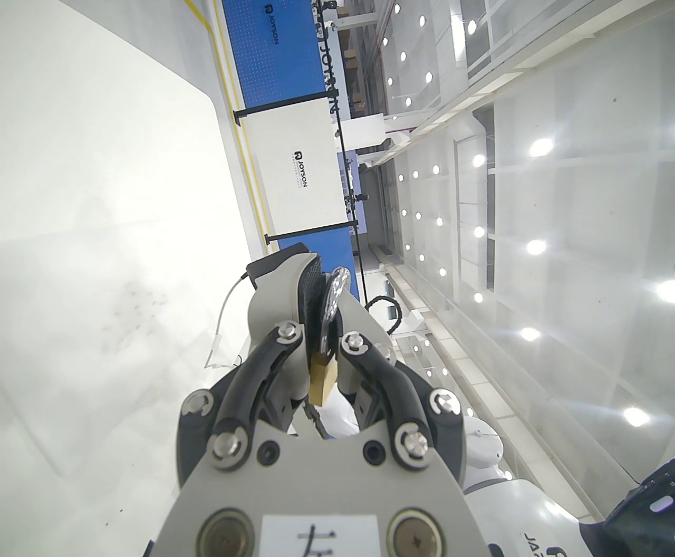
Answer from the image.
The spot at pixel (570, 402) and the spot at pixel (453, 88): which is further from the camera?
the spot at pixel (453, 88)
What distance is the spot at pixel (454, 415) from the camera at? Report lengths in cm. A rough figure will do.
7 centimeters
In this image, which is closer: the spot at pixel (586, 296) or the spot at pixel (82, 198)?
the spot at pixel (82, 198)
How far does the spot at pixel (108, 402) lie from the point of view of this shot? Report lengths in cm. A rough figure will do.
25 centimeters
What is the distance between the camera and the spot at pixel (465, 183)? Report lengths in cm. A rough figure will do.
633 centimeters
